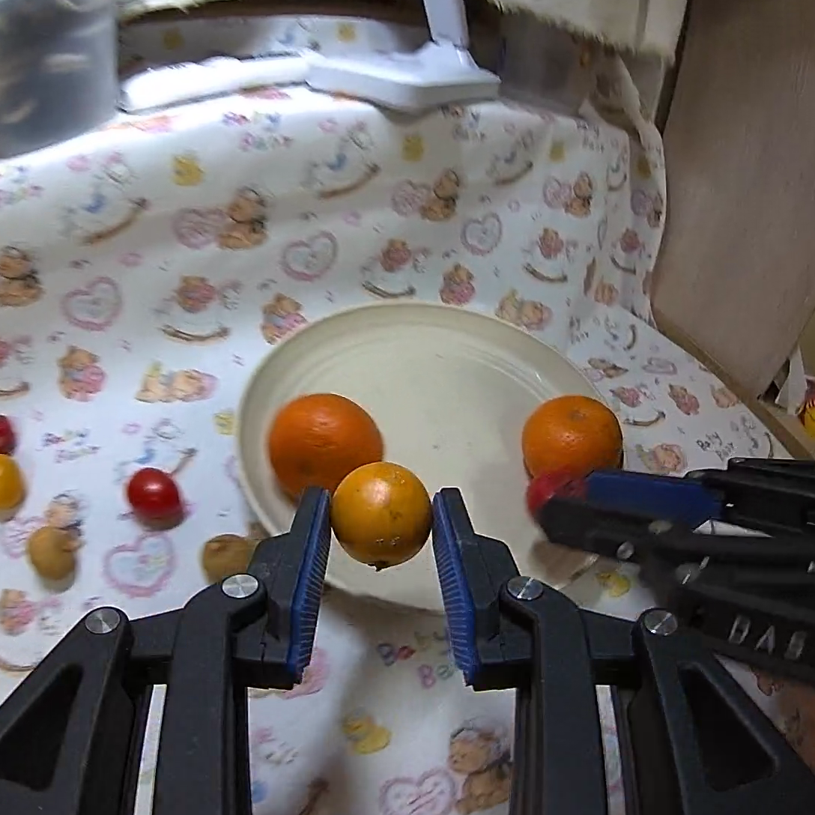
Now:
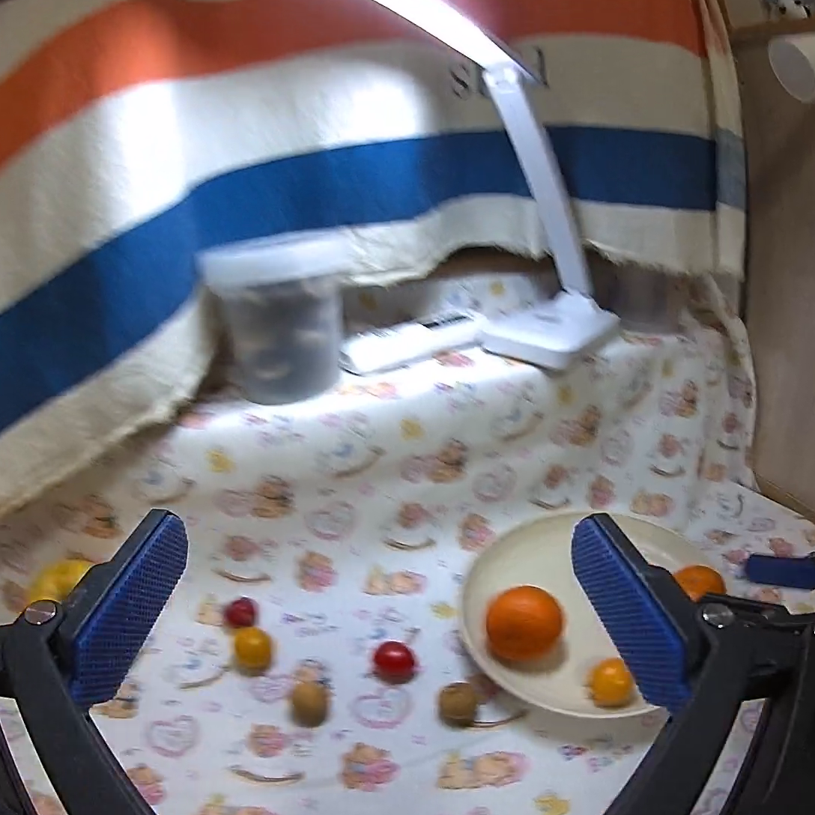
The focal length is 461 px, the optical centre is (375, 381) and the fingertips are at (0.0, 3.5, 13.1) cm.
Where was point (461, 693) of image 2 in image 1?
[228, 551]
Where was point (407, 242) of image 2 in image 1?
out of view
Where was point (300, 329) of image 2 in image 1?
[54, 53]
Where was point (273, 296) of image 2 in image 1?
[17, 13]
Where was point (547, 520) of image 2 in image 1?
[379, 310]
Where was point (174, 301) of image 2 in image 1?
out of view
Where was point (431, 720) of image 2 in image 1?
[194, 585]
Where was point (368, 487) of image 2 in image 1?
[132, 254]
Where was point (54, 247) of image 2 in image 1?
out of view
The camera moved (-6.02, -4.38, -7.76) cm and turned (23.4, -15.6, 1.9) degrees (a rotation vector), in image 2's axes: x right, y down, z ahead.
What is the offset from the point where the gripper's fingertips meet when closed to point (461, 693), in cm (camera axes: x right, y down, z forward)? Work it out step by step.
In image 1: (228, 551)
Lens distortion: too large to triangulate
Depth ≈ 21.1 cm
Right of the camera ≈ 4.8 cm
Down from the camera ≈ 17.4 cm
Offset = (right, down, depth) - fingertips = (4.8, 17.4, 21.1) - (0.0, 3.5, 13.1) = (4.8, 13.9, 8.0) cm
If I closed now, would that point be between the fingertips? no
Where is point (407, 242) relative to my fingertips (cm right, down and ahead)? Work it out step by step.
In image 1: out of view, so can't triangulate
Depth ≈ 33.8 cm
Right of the camera ≈ 2.4 cm
Down from the camera ≈ -10.5 cm
Offset = (right, down, depth) - fingertips = (2.4, -10.5, 33.8) - (0.0, 3.5, 13.1) = (2.4, -14.0, 20.7) cm
If I closed now, would that point be between the fingertips? no
